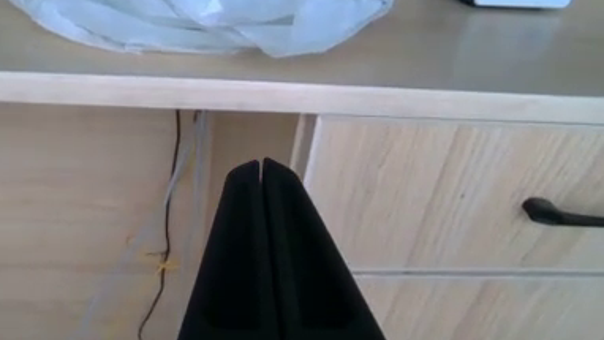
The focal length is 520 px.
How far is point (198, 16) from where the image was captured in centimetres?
25.6

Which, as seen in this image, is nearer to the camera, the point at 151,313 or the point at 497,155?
the point at 497,155

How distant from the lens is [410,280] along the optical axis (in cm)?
43.1

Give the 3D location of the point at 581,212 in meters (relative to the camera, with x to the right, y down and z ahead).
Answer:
(0.205, 0.033, 0.420)

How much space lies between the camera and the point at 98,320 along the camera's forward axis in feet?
3.359

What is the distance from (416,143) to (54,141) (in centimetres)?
63.4

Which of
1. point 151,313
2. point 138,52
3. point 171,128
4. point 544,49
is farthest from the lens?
point 151,313

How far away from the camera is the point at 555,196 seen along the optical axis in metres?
0.406

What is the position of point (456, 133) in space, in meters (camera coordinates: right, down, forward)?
(0.097, -0.023, 0.355)

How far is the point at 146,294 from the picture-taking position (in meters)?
1.007

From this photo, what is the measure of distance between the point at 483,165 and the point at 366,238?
9.6 cm

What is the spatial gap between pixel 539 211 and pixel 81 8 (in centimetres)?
34.0

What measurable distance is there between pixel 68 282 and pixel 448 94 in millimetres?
871

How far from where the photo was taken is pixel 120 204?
871mm

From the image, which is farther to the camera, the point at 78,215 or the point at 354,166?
the point at 78,215

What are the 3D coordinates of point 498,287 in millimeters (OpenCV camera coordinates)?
(158, 97, 447)

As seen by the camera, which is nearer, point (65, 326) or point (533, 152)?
point (533, 152)

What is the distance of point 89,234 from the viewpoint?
2.929ft

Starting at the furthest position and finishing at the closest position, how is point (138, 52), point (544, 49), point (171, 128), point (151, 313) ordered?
point (151, 313), point (171, 128), point (544, 49), point (138, 52)

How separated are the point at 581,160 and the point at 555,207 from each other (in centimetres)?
3.9

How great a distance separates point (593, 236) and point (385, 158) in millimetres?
193

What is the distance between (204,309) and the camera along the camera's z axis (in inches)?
3.00

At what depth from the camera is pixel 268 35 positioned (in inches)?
10.78
